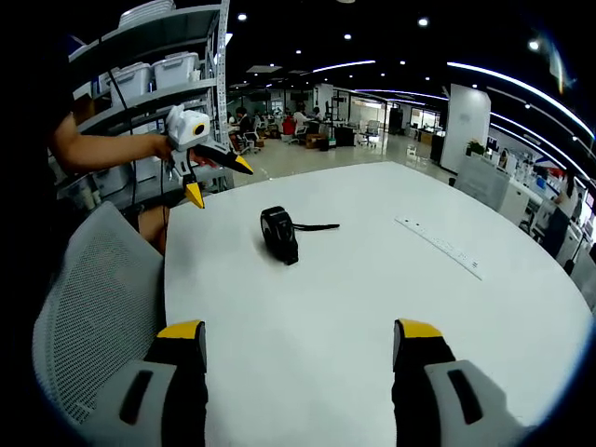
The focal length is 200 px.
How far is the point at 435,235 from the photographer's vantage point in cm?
43.4

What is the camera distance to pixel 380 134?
17.909 ft

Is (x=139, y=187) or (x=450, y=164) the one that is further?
(x=450, y=164)

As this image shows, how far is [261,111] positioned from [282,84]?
1199 millimetres

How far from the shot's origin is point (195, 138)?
0.298 meters

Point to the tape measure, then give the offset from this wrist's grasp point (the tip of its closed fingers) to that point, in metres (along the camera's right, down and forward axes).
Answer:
[280, 234], offset (-0.040, -0.056, 0.218)

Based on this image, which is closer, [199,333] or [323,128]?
[199,333]

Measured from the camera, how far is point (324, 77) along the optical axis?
16.576 feet

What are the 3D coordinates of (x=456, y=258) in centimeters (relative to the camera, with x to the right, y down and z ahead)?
(36.7, 6.5, 35.6)

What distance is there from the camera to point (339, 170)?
83.5 cm

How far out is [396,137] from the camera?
541.9 centimetres

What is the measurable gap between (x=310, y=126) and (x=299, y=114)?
47.4cm

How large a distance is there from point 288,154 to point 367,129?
2.934 m

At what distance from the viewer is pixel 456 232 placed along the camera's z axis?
0.444 m

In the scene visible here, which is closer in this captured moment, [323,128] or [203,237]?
[203,237]

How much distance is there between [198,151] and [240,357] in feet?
1.204

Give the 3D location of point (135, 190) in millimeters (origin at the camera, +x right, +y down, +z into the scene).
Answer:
(-1032, -251, 886)

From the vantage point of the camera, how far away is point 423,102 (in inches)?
176.11
